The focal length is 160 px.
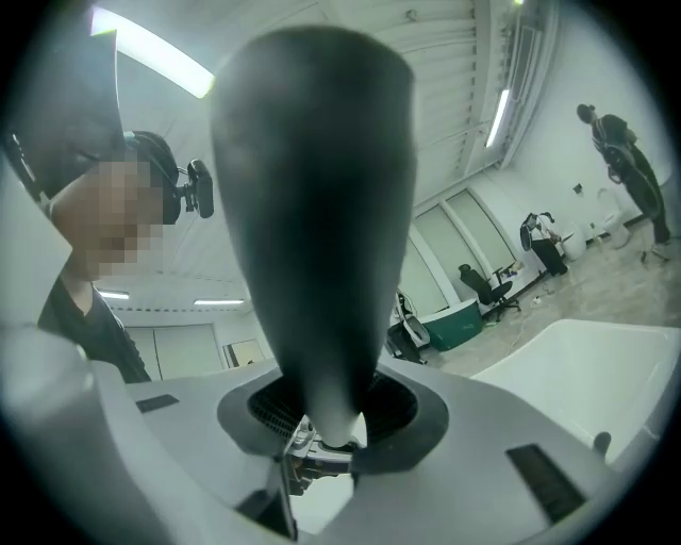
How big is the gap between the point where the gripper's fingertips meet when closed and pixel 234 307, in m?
5.188

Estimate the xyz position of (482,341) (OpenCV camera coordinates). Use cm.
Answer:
(199.6, 91.4, 169.0)

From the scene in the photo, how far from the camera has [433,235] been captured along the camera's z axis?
3009 mm

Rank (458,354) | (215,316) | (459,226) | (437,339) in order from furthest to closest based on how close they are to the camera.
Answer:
(215,316) > (459,226) > (437,339) > (458,354)

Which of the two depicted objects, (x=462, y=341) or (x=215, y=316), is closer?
(x=462, y=341)

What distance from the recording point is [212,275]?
8.175 ft

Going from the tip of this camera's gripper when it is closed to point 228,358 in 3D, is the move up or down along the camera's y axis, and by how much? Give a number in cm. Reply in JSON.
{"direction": "down", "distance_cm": 219.1}

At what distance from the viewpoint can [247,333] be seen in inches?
172.71

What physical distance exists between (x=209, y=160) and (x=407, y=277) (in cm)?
348.7

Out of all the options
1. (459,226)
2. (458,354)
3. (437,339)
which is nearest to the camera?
(458,354)

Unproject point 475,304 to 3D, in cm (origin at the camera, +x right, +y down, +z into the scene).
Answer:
(211.1, 46.0, 202.5)

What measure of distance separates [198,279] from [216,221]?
1.459 metres

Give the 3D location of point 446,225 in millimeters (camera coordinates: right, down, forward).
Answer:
(2266, -1054, 2929)

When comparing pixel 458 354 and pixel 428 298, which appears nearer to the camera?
pixel 458 354

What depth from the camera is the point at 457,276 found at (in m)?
2.727

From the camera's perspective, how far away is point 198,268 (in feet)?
7.098

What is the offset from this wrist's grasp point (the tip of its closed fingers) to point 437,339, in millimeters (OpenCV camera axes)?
(1565, 948, 2085)

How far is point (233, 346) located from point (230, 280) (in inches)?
84.35

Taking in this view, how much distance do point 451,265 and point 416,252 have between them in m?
0.753

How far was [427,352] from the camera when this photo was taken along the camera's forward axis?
2480 millimetres

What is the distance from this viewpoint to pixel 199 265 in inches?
83.28

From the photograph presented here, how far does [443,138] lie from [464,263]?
7.388 feet

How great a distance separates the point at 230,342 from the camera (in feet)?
12.690

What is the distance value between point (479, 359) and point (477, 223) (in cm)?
271.5

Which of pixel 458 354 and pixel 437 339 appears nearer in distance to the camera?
pixel 458 354

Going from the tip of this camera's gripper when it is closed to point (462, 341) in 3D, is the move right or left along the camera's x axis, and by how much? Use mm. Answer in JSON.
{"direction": "right", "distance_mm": 1926}

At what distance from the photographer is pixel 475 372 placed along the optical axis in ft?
4.059
